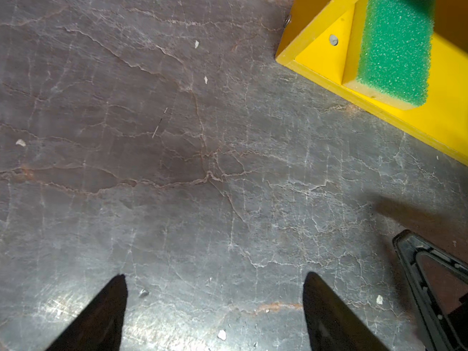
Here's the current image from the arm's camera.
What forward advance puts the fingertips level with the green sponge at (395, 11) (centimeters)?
Something like 17.9 cm.
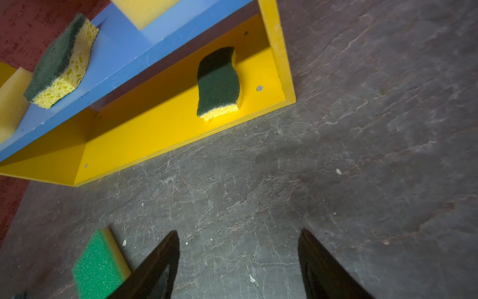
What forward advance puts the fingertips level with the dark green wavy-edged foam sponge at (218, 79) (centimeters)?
Something like 20.7 cm.
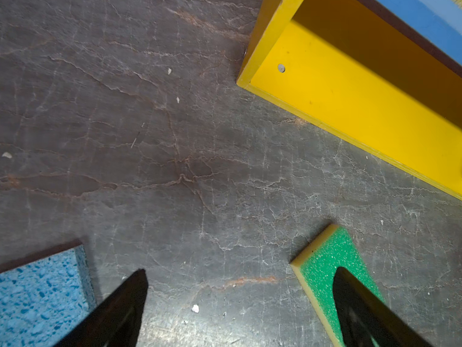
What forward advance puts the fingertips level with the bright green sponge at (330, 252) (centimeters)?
Something like 8.7 cm.
